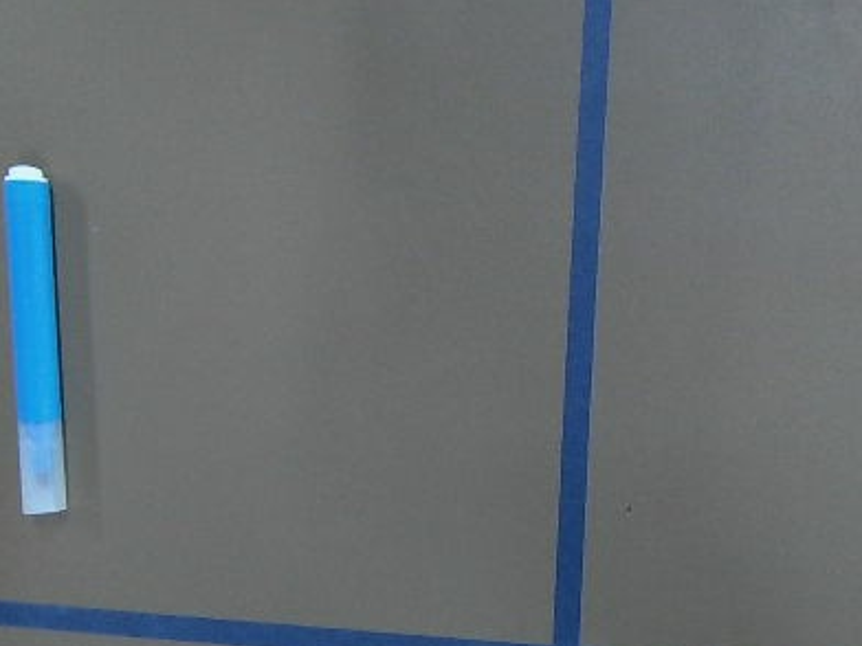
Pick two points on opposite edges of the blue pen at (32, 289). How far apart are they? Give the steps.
Actual size ≈ 13.4 cm
Opposite edges: (26, 165), (44, 512)
Apparent size = √((44 − 26)² + (512 − 165)²) = 347 px
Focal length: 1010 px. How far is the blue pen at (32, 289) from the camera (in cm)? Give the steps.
Distance from the camera = focal length × actual size / apparent size = 1010 × 13.4 / 347 = 39.0 cm
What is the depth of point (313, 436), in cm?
38.5
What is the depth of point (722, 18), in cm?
35.9
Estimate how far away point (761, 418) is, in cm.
36.2
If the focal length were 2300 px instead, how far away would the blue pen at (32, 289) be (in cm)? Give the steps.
Distance from the camera = focal length × actual size / apparent size = 2300 × 13.4 / 347 = 88.8 cm
